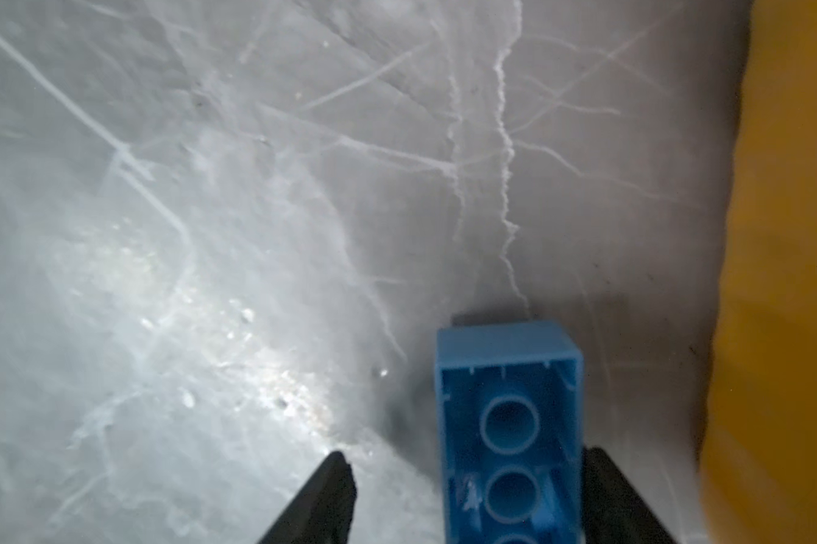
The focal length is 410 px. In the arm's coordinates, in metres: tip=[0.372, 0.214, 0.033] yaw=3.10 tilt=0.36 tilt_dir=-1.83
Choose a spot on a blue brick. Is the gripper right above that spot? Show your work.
Blue brick: pixel (512, 454)
Spot straight below the gripper: (455, 470)
Offset right in the picture ≈ 0.013 m
Offset up in the picture ≈ 0.005 m
Picture right, in the arm's axes = (cos(yaw), sin(yaw)) = (cos(3.10), sin(3.10)) = (-0.999, 0.042)
Picture up, in the arm's axes = (-sin(yaw), cos(yaw)) = (-0.042, -0.999)
Move = offset right × picture right + offset up × picture up = 0.013 × (-0.999, 0.042) + 0.005 × (-0.042, -0.999) = (-0.013, -0.004) m
Goal = tip + move = (0.372, 0.214) + (-0.013, -0.004) = (0.359, 0.210) m
Distance to move = √((-0.013)² + (-0.004)²) = 0.014 m
Lined up (within 0.02 m)? 0.014 < 0.02, so yes
